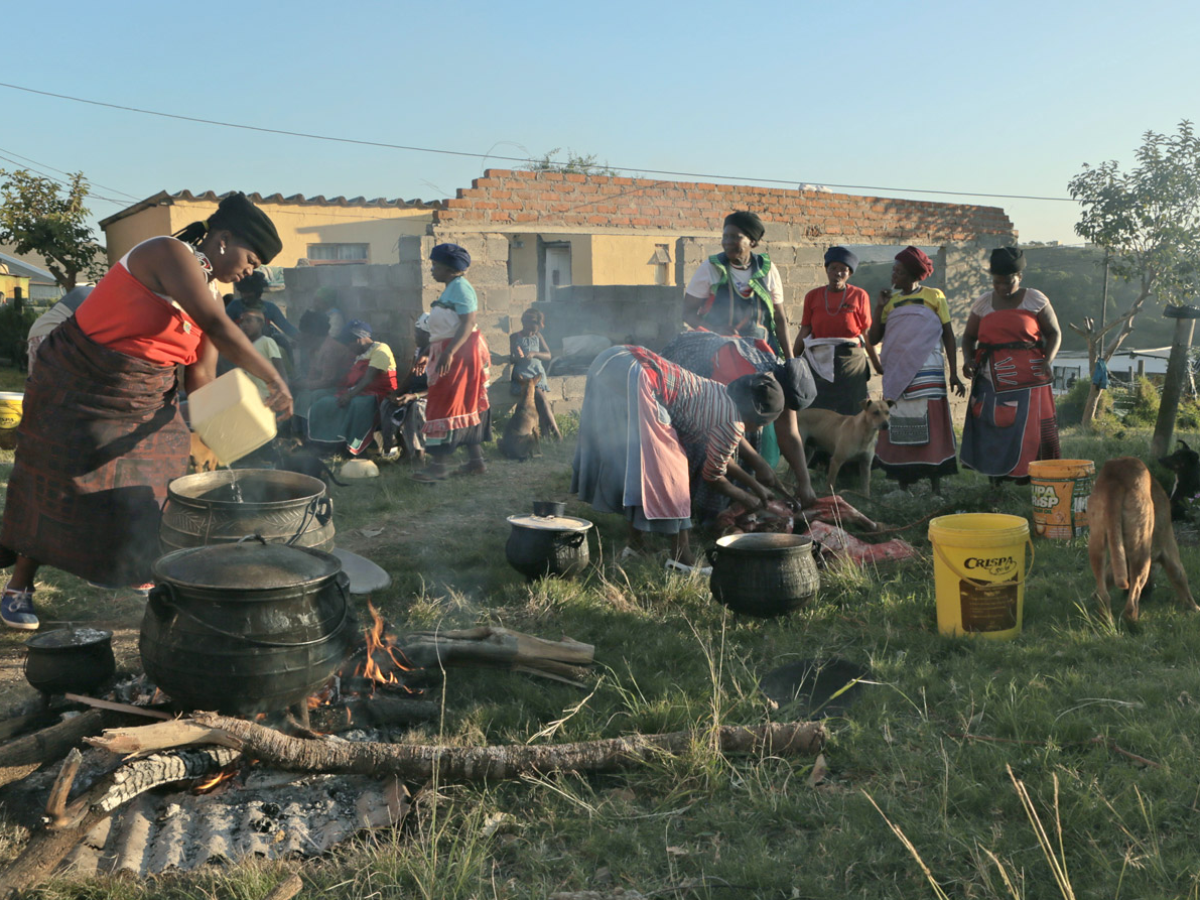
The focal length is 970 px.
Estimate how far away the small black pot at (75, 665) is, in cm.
338.5
